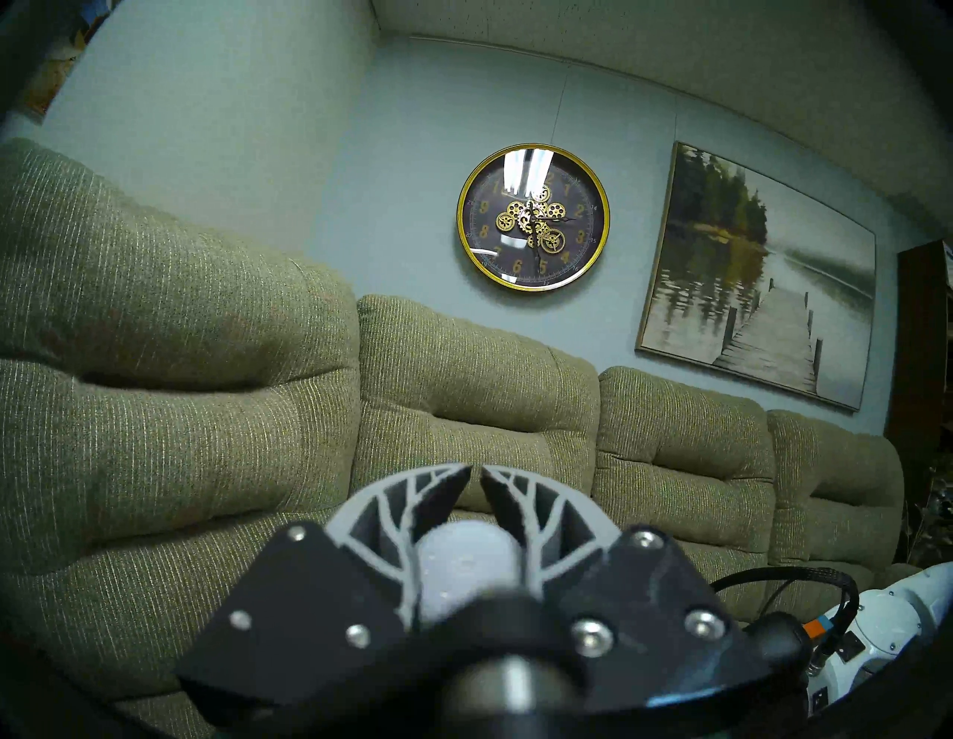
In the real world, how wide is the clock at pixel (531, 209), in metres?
Maybe 0.594 m.
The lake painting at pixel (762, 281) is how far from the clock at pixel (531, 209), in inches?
Close to 40.4 in.
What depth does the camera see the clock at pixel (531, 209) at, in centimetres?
Its depth is about 140.8 cm.
